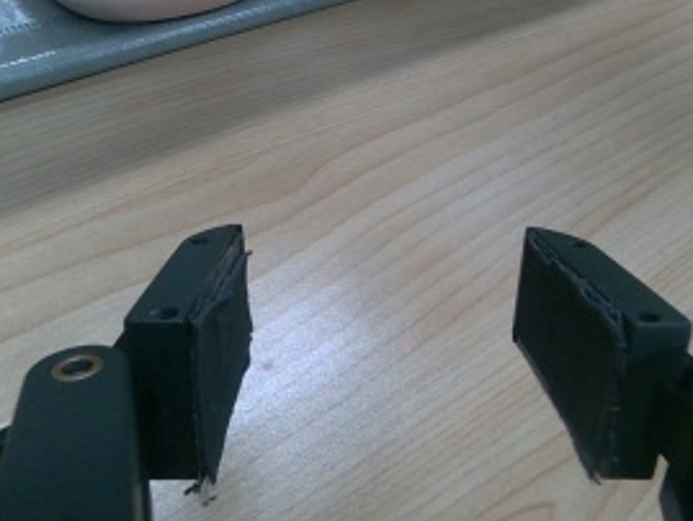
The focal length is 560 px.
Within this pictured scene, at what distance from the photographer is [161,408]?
7.9cm

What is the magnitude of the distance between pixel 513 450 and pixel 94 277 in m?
0.13

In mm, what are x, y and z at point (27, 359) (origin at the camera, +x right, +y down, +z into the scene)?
(-82, 26, 143)

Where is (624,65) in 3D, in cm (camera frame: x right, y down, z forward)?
(13.3, -9.3, 26.8)

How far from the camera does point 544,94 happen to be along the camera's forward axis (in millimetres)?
244

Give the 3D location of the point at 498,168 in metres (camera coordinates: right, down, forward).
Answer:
(0.058, -0.035, 0.214)

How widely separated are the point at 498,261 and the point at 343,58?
105mm

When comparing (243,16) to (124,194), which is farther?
(243,16)

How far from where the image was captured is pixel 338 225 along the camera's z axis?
18.5 centimetres

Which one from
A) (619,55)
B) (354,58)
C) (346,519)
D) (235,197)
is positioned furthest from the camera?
(619,55)

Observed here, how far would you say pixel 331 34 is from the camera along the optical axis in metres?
0.23

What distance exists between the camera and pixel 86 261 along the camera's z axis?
6.32 inches

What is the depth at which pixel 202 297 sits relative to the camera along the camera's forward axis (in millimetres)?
83

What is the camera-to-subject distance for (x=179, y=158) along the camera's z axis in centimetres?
18.6

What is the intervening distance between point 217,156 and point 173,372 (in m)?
0.12

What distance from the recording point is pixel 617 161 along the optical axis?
23.0 centimetres

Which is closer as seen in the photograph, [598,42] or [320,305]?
[320,305]

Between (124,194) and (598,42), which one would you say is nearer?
(124,194)

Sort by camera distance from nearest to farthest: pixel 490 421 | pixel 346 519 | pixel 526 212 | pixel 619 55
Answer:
pixel 346 519 < pixel 490 421 < pixel 526 212 < pixel 619 55

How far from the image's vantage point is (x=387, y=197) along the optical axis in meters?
0.20

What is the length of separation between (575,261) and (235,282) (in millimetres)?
58

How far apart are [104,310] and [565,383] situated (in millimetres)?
121

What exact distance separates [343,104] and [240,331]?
13.5cm
